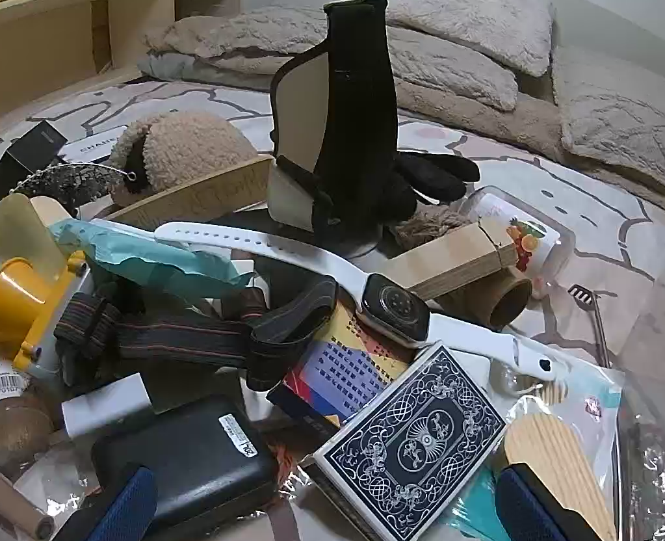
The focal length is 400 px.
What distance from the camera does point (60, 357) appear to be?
0.504 ft

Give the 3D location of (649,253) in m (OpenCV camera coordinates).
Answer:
(0.421, -0.048, 0.416)

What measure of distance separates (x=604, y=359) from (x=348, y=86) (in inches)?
10.55

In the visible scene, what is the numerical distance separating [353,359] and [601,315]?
250mm

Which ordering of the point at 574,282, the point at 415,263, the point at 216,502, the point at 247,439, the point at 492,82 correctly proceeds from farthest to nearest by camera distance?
the point at 492,82, the point at 574,282, the point at 415,263, the point at 247,439, the point at 216,502

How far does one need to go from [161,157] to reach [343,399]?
0.253m

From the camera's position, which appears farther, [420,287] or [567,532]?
[420,287]

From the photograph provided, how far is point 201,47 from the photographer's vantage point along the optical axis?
2.551 ft

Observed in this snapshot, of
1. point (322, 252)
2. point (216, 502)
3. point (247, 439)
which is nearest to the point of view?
point (216, 502)

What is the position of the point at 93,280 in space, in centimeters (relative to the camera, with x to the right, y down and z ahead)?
(-11.9, 0.0, 17.7)

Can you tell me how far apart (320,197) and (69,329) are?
136 millimetres

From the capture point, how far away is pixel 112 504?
0.244ft

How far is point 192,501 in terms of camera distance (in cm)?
13.3

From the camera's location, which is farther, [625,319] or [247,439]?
[625,319]

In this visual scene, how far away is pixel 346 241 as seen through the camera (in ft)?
1.038

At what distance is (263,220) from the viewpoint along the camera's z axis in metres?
0.285

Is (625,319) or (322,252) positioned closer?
(322,252)

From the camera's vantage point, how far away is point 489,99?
2.211 feet

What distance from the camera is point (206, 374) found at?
0.196 m

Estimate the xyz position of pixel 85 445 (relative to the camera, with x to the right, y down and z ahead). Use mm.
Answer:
(-118, 76, 149)

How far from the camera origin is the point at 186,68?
0.794 m

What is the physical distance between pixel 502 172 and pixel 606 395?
0.391 meters

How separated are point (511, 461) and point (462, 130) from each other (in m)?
0.674
